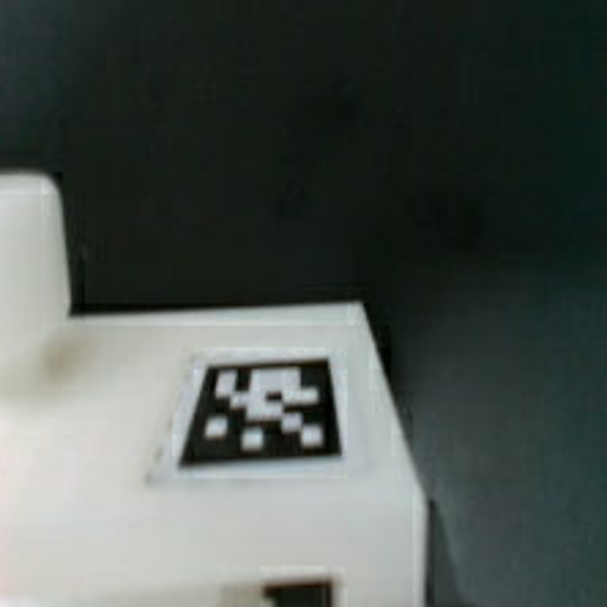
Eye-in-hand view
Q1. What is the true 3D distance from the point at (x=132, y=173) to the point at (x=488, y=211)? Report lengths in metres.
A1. 0.070

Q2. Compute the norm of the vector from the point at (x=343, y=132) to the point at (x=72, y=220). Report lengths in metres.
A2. 0.054

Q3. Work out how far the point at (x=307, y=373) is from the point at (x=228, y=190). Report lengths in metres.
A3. 0.029

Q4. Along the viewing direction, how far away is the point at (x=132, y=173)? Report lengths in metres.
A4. 0.084

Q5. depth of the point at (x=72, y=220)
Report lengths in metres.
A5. 0.086

